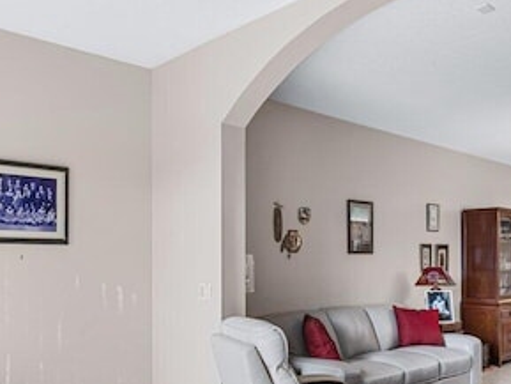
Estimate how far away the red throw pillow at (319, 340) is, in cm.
440.2
